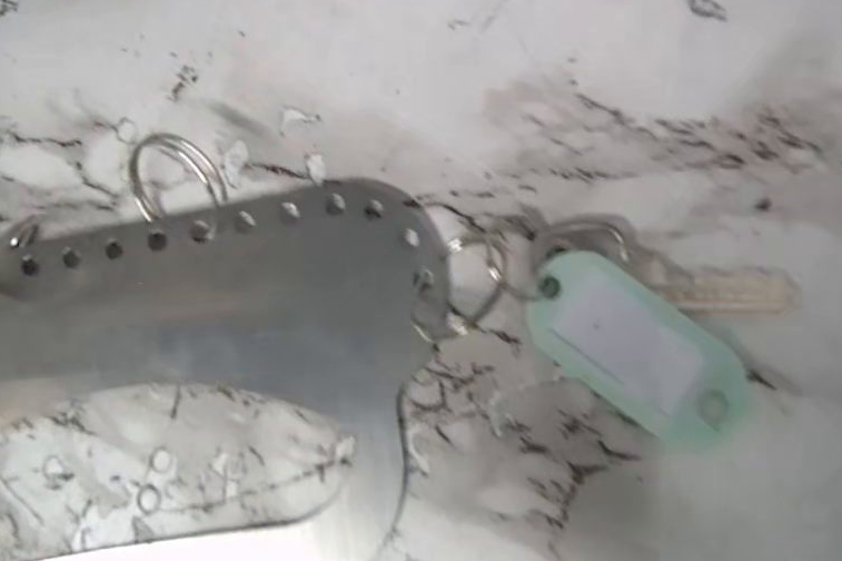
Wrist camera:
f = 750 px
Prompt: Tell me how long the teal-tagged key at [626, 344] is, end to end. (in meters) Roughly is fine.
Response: 0.05 meters

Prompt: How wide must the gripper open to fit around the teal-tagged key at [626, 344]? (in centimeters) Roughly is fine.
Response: 2 centimeters

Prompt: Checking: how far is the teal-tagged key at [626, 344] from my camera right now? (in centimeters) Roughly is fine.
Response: 15 centimeters

